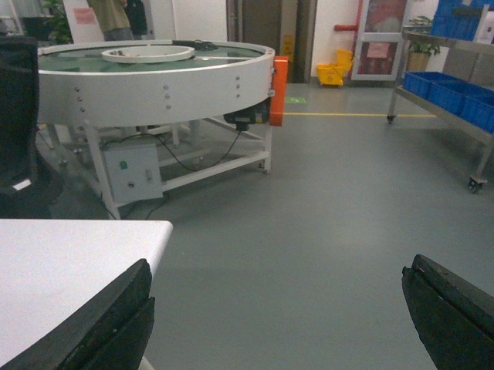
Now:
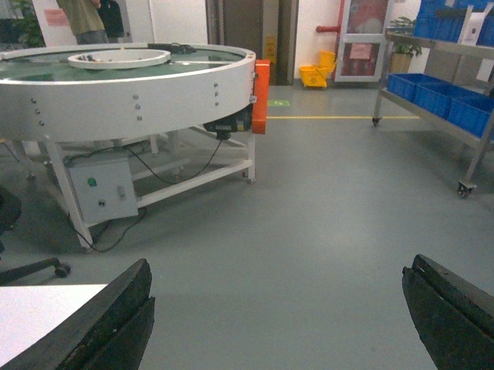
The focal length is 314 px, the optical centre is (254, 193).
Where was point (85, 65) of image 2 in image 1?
[117, 59]
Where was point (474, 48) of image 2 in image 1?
[489, 46]
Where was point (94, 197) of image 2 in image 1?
[125, 179]
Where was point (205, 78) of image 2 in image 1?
[228, 71]
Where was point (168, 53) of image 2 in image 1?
[192, 49]
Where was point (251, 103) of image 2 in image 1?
[269, 97]
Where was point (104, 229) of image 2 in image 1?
[131, 210]
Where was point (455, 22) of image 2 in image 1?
[471, 21]
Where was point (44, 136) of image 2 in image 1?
[84, 122]
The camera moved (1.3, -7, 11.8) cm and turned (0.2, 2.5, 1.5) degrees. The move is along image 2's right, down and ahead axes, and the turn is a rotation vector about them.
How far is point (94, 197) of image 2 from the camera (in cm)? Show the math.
Same point in image 1: (125, 179)
Lens distortion: small
Without the rotation = (125, 179) rotated by (-0.2, -2.5, -1.5) degrees = (108, 183)
Disparity in x = 108 - 94 = 14 px
Pixels from centre = 108 - 254 = -146 px
Depth = (focal length * move right - pixels from centre * move ahead) / disparity = (314 * 1.3 - (-146) * 11.8) / 14 = (408.2 - (-1722.8)) / 14 = 2131 / 14 = 152.2 cm
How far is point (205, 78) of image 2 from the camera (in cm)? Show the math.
Same point in image 1: (228, 71)
Lens distortion: small
Without the rotation = (228, 71) rotated by (-0.2, -2.5, -1.5) degrees = (211, 73)
Disparity in x = 211 - 205 = 6 px, too small to triangulate
Depth by eye ≈ 144.5 cm
